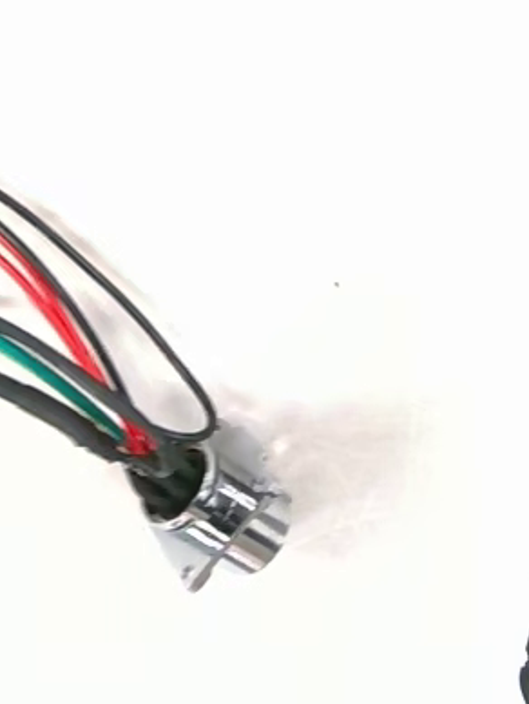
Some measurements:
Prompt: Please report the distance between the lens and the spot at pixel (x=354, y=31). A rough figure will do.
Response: 17 centimeters

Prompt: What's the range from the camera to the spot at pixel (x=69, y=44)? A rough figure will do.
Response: 16 centimeters

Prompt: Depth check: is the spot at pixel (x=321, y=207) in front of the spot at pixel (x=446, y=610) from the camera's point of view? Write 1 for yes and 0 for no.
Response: 1

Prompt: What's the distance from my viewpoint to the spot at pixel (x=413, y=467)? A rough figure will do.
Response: 20 centimeters

